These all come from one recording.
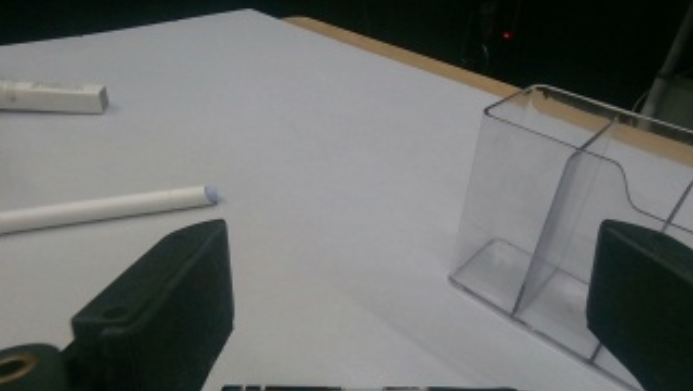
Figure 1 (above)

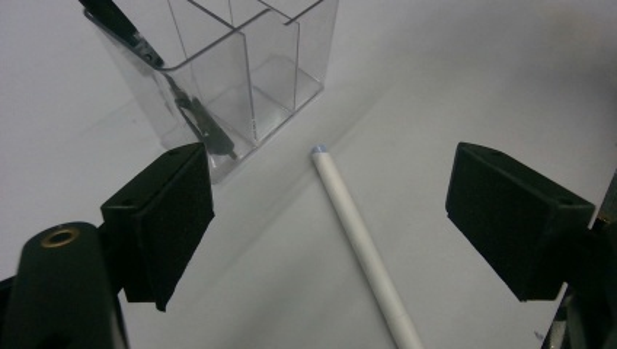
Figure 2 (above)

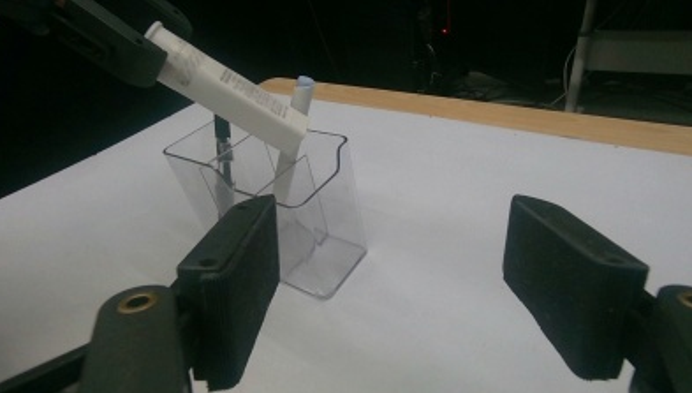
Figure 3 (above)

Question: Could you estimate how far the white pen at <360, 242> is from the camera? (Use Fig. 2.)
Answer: The depth is 19.3 cm.

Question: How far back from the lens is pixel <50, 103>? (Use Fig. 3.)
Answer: About 84.4 cm from the camera.

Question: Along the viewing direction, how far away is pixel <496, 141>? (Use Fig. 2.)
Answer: About 25.1 cm.

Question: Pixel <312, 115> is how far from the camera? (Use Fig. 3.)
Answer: I'd say 53.4 cm.

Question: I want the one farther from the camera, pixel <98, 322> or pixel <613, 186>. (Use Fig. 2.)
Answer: Probably pixel <613, 186>.

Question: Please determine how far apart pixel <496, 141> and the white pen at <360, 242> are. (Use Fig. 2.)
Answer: Looks like 14.8 cm.

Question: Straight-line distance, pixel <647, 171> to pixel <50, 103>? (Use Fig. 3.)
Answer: Around 106.3 cm, point to point.

